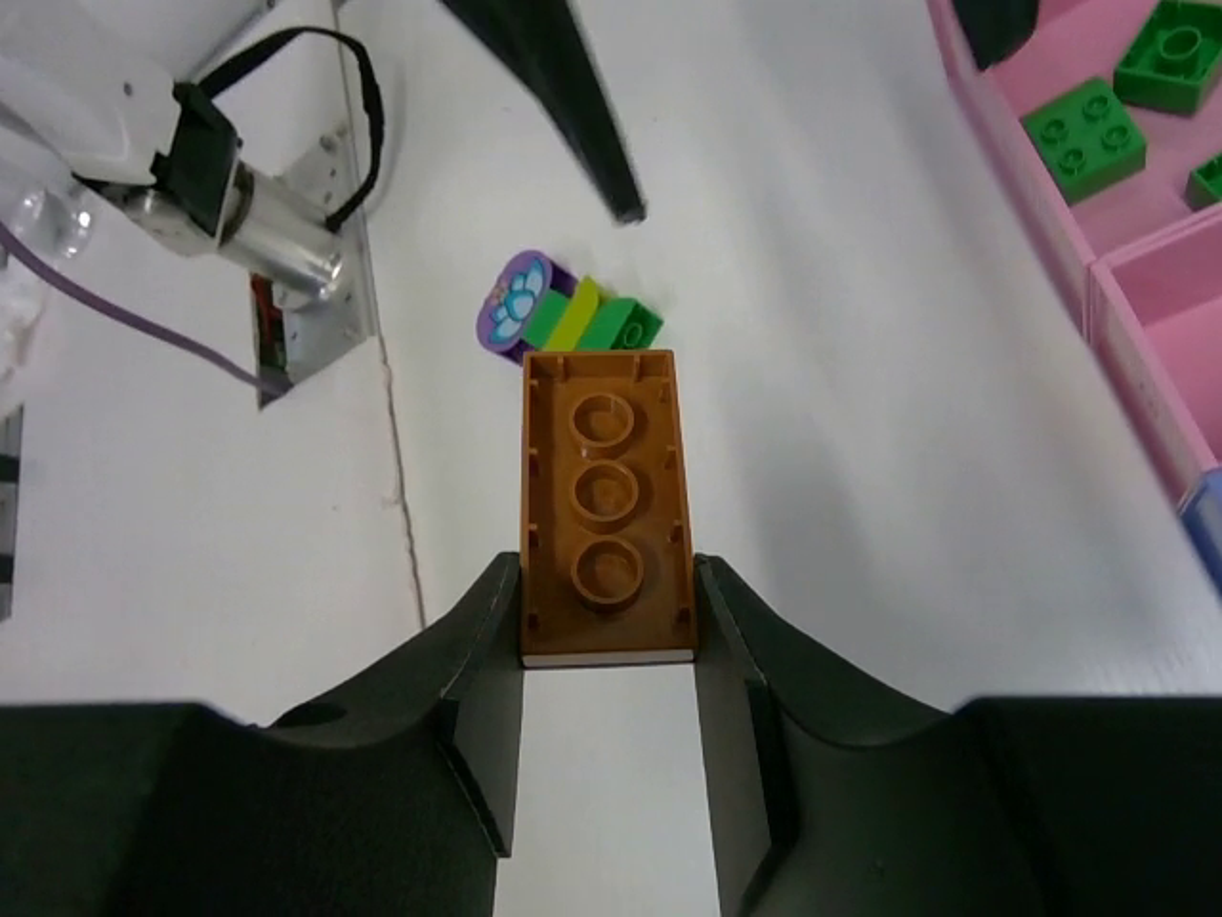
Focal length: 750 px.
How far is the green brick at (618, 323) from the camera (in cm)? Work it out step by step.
Actual size ≈ 3.9 cm
Edge pixels: (590, 323), (661, 323)
Size in pixels = 661 − 590 = 71 px
Depth = focal length × actual size ÷ size in pixels = 750 × 3.9 ÷ 71 = 41.2 cm
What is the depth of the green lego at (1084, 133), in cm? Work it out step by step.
Actual size ≈ 4.1 cm
Edge pixels: (1063, 96), (1112, 183)
Size in pixels = √((1112 − 1063)² + (183 − 96)²) = 100 px
Depth = focal length × actual size ÷ size in pixels = 750 × 4.1 ÷ 100 = 30.7 cm
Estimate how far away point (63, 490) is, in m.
0.711
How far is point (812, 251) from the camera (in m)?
0.372
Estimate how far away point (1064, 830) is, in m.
0.034
